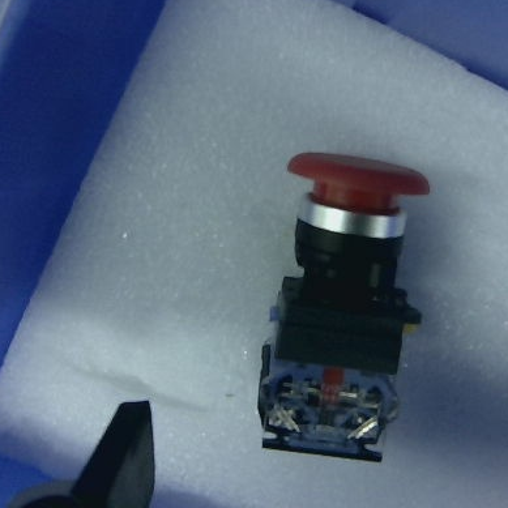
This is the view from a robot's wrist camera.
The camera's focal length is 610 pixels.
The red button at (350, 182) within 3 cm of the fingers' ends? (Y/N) N
